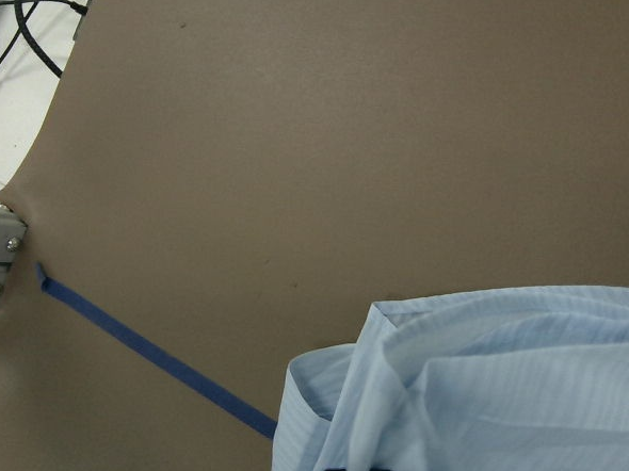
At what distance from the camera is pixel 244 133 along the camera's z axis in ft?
0.926

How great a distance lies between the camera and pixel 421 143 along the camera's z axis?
24.7 cm

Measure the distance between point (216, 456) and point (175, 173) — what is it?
163mm

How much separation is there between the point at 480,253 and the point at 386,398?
0.080 meters

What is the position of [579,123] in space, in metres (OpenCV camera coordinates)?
(0.120, -0.051, 0.222)

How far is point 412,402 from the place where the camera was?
0.225 meters

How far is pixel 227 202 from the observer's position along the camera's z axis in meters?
0.280

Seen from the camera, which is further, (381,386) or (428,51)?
(428,51)

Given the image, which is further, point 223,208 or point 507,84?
point 223,208

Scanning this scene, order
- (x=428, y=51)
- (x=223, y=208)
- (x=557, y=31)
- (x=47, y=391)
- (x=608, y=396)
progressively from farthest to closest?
(x=47, y=391)
(x=223, y=208)
(x=428, y=51)
(x=557, y=31)
(x=608, y=396)

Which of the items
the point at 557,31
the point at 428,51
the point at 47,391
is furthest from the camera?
the point at 47,391

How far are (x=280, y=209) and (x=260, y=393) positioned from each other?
0.100 metres

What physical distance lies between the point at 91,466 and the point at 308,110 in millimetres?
248

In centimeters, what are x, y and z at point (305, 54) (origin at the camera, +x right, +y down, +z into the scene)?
(-0.5, -10.1, 27.4)

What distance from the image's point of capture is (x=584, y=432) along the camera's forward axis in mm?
210

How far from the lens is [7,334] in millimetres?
330

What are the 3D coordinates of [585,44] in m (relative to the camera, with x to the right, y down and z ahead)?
(0.123, -0.087, 0.223)

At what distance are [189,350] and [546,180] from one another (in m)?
0.207

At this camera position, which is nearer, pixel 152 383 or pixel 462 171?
pixel 462 171

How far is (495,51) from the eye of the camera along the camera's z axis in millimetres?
238

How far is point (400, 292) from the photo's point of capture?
244mm

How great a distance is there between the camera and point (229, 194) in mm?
280

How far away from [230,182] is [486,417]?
0.178 metres
